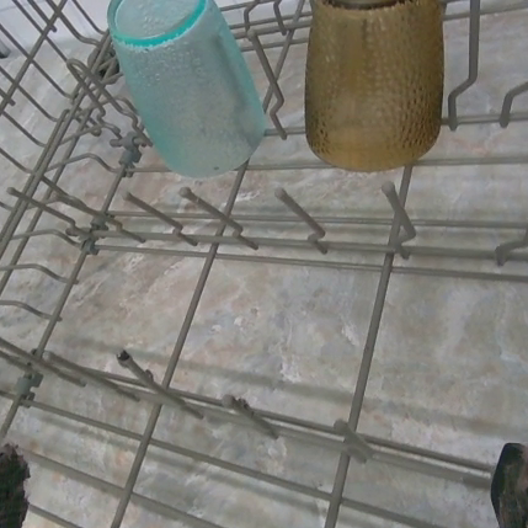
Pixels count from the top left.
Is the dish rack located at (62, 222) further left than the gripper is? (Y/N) Y
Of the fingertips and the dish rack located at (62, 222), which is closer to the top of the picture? the dish rack located at (62, 222)
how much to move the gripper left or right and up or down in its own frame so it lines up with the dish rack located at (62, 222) 17.6 centimetres left, 5.8 centimetres down
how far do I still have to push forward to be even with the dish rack 35.0 centimetres
